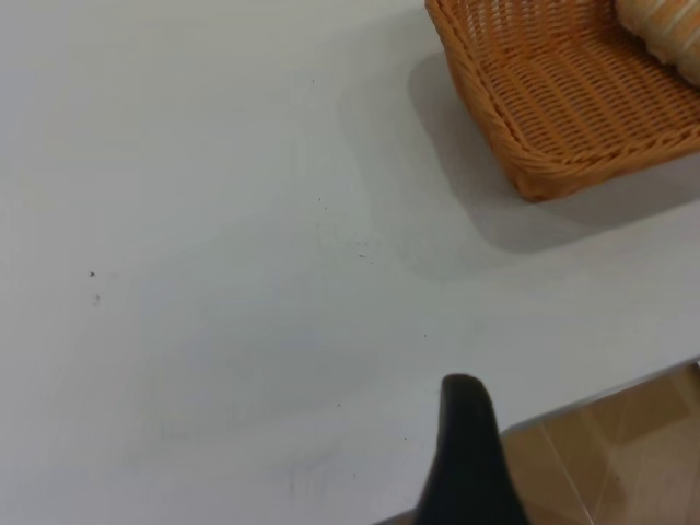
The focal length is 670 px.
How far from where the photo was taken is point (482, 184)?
0.506 metres

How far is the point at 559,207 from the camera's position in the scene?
496 mm

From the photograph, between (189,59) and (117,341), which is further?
(189,59)

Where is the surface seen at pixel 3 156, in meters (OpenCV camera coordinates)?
(-0.270, -0.086, 0.516)

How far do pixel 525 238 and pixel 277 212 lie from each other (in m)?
0.181

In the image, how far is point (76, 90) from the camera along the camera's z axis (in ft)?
1.812

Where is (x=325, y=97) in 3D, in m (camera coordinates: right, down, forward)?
(-0.026, -0.141, 0.550)

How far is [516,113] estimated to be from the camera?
532 mm

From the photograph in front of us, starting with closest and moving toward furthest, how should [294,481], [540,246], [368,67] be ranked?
[294,481]
[540,246]
[368,67]

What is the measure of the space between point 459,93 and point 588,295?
189 millimetres

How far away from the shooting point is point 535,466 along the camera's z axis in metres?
1.163

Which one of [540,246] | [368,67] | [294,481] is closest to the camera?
[294,481]

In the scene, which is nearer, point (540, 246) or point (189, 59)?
point (540, 246)

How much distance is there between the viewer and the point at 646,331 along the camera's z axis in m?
0.446

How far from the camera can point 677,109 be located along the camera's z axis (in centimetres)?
53.6

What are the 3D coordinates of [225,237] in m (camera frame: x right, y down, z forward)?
(-0.094, -0.022, 0.480)

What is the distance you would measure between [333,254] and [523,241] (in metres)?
0.137

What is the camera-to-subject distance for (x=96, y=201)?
495 mm

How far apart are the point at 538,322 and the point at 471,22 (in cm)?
24.3

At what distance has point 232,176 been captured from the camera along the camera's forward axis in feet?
1.667

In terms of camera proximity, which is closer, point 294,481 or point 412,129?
point 294,481

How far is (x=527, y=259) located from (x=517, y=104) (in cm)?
14.0

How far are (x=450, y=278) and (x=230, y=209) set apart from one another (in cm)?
16.8
